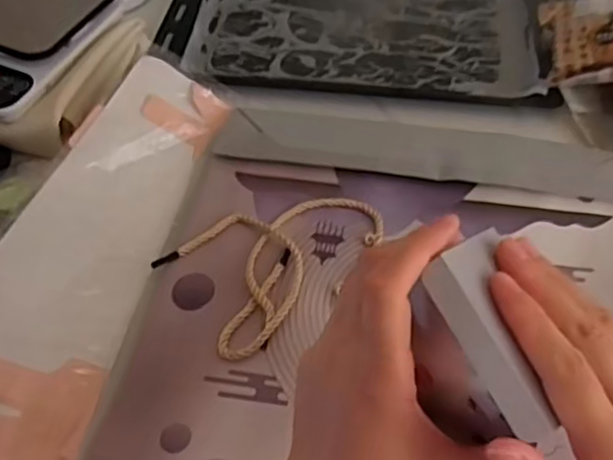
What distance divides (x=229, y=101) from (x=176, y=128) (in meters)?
0.06

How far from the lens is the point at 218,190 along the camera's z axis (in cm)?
51.1

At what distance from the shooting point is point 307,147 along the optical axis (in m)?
0.53

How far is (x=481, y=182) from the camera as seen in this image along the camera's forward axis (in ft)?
1.64

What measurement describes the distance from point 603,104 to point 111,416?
18.70 inches

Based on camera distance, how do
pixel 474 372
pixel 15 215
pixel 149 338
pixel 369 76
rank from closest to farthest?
pixel 474 372
pixel 149 338
pixel 15 215
pixel 369 76

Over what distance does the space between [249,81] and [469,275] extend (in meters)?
0.39

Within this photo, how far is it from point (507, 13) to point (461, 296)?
506mm

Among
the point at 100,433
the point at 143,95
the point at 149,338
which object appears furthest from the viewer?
the point at 143,95

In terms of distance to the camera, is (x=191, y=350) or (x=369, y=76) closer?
(x=191, y=350)

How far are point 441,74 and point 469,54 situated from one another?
4.7cm

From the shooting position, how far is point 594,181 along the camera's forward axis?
494 mm

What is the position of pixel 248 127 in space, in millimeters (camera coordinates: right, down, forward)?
(-47, -86, 549)

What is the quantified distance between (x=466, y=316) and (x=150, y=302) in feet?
0.84

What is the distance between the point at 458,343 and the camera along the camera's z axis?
0.854 ft

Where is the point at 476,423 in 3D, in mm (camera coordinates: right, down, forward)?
(74, 84, 270)

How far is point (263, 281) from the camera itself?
452 mm

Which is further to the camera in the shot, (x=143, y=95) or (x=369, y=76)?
(x=369, y=76)

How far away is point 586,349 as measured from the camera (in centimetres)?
25.2

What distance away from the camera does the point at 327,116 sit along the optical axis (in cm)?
57.2

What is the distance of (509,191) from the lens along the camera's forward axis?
19.42 inches

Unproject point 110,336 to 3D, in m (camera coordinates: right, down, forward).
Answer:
(-0.135, 0.075, 0.466)

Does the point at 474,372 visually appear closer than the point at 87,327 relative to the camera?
Yes
